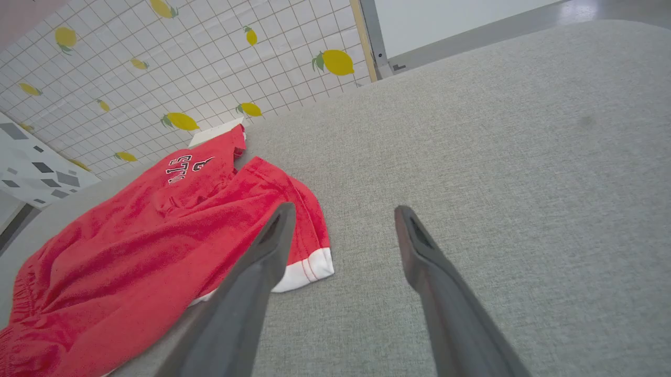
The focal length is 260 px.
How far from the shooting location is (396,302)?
151 mm

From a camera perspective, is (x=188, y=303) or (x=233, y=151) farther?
(x=233, y=151)

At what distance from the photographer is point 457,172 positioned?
194 millimetres

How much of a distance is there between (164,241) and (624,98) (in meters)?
0.393

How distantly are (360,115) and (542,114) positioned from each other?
16.3 cm

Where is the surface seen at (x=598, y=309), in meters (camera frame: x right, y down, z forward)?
(0.127, 0.059, 0.119)

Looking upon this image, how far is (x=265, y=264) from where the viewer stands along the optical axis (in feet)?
0.252

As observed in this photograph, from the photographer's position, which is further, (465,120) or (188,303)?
(465,120)

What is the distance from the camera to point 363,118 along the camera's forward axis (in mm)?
282

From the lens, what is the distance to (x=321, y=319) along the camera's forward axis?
159mm

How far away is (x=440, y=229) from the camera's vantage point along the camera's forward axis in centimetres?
17.0

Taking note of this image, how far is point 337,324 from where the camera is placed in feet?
0.508

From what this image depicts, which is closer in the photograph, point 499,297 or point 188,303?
point 499,297

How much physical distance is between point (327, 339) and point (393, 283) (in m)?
0.051

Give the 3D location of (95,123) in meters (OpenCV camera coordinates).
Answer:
(-0.866, -0.230, 0.906)

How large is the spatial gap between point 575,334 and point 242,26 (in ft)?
2.798

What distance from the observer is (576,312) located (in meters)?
0.121
